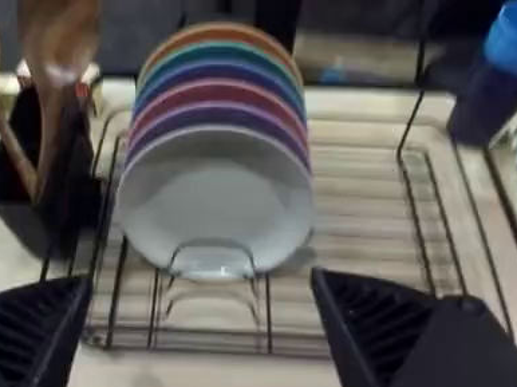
Operator: For the white plate at x=213, y=212, is its width over 8 centimetres?
Robot: yes
